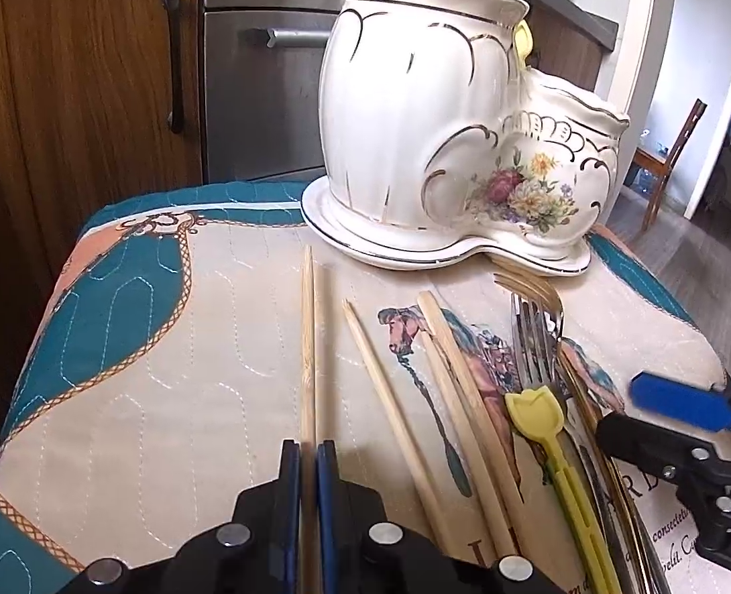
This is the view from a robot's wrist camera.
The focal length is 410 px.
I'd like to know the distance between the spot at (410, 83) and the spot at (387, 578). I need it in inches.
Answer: Roughly 6.2 in.
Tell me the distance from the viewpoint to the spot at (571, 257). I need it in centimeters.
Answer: Estimated at 23.9 cm.
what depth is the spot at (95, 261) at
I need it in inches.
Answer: It's roughly 7.4 in from the lens.
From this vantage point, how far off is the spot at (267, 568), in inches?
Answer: I'd estimate 2.5 in.
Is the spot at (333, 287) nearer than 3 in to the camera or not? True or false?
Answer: False.
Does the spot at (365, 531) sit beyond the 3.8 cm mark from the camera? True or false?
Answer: True.
